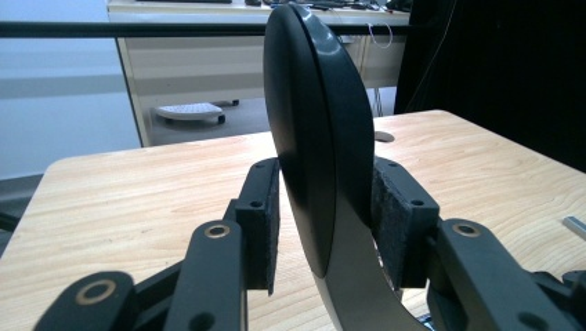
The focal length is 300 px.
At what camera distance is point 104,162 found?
455mm

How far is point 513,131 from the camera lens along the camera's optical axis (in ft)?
4.11

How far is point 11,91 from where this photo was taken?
42.65 inches

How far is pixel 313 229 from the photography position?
0.296ft

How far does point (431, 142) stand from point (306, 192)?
550 mm

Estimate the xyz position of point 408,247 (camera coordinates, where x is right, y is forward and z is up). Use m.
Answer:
(0.029, 0.076, -0.021)

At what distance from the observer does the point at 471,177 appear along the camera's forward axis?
47.0cm

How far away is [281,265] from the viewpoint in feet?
1.01

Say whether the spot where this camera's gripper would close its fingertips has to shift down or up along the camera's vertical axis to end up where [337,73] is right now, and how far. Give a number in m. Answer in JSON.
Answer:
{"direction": "up", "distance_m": 0.031}

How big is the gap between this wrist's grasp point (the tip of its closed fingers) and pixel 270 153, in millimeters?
393

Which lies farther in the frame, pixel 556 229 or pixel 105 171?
pixel 105 171

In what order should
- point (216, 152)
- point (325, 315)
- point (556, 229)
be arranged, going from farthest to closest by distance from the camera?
point (216, 152) > point (556, 229) > point (325, 315)

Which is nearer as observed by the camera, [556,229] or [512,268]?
[512,268]

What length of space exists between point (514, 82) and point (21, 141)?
6.508 ft

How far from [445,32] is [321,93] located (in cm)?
146.0

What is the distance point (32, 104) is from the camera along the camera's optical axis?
3.697 feet

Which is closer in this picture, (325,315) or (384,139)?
(325,315)

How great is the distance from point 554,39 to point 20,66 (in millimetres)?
1906

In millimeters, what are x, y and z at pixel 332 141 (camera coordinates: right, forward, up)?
(10, 80, 6)

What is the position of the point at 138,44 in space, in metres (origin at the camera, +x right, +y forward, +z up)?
(-0.636, 1.224, 0.497)

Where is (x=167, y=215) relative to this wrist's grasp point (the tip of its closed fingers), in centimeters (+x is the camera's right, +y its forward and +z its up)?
(-16.1, 24.7, -5.3)

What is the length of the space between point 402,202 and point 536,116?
1.44 metres

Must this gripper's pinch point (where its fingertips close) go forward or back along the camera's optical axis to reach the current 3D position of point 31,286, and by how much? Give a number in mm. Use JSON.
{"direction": "forward", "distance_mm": 159}

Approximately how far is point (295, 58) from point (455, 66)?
1.56 metres

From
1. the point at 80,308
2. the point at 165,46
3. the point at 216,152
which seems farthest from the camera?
the point at 165,46

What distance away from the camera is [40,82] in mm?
1104

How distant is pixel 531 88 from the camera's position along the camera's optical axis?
1.16 meters
